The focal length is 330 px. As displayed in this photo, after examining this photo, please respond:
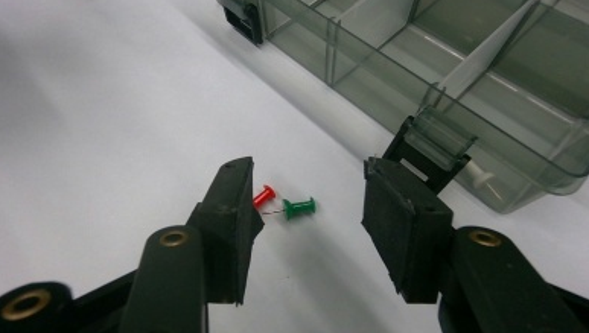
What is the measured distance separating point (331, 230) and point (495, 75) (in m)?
0.114

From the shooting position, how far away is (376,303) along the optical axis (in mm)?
124

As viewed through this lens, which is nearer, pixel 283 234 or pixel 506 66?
pixel 283 234

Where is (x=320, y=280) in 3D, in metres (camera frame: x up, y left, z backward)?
(-0.044, -0.010, -0.127)

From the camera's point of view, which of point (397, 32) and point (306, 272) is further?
point (397, 32)

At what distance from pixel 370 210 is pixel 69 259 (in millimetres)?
125

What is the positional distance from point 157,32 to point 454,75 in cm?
16.2

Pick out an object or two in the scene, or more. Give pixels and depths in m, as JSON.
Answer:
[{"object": "white pushpin", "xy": [481, 172], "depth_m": 0.124}, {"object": "red pushpin", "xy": [264, 195], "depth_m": 0.137}, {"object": "green pushpin", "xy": [300, 207], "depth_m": 0.134}, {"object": "black latch", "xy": [426, 158], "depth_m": 0.128}]

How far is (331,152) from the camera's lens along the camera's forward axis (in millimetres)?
152

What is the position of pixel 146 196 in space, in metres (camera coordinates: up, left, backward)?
(-0.014, 0.066, -0.145)

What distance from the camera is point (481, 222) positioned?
136 mm

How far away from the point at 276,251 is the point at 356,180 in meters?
0.046

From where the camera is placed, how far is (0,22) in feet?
0.656

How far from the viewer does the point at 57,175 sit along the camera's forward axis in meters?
0.151

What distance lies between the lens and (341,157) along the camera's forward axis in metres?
0.151

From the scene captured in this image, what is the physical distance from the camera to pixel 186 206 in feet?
0.467

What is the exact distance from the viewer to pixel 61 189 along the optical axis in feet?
0.484

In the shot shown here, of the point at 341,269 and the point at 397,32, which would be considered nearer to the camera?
the point at 341,269
